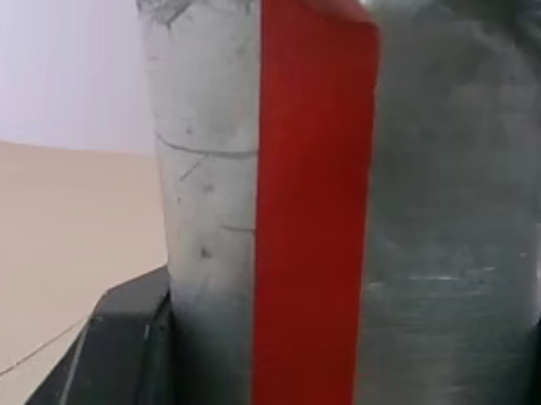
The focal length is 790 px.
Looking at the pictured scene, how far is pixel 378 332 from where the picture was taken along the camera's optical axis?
68mm

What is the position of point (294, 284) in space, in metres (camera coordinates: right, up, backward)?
(0.002, -0.007, -0.067)

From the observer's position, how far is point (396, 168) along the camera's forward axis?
6.3 cm

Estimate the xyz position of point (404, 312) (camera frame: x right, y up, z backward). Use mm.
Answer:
(12, -10, -68)

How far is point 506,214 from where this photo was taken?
0.067 metres

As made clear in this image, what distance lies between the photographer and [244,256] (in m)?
0.068

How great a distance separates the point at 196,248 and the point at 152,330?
0.010m

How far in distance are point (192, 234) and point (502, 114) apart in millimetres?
29

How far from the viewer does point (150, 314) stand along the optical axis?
0.078m

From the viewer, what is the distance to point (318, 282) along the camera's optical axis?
6.6cm

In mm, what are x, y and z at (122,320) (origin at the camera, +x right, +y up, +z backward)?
(-15, -12, -78)

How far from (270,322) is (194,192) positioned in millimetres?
14

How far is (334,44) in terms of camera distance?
61 millimetres

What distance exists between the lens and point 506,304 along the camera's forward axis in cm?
7.1

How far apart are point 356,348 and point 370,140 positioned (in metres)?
0.019

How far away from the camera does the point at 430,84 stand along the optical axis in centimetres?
6.2
